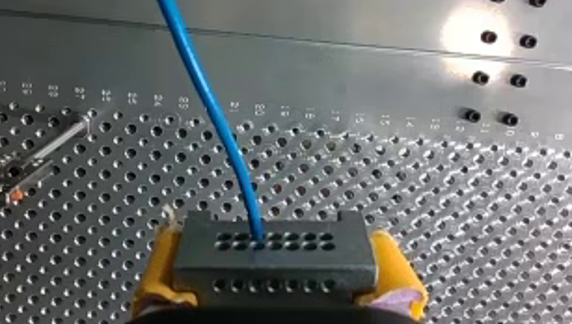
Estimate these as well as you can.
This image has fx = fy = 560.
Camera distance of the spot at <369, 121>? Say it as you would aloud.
Forty-five centimetres.
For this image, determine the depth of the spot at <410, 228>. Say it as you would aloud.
Forty-eight centimetres.
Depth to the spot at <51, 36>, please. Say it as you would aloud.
Forty-two centimetres.
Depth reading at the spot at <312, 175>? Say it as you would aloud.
Forty-six centimetres.
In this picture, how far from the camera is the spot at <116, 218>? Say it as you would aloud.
Forty-six centimetres.
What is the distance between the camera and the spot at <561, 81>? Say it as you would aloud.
Forty-four centimetres.
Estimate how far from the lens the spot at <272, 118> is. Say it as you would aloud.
Forty-four centimetres.
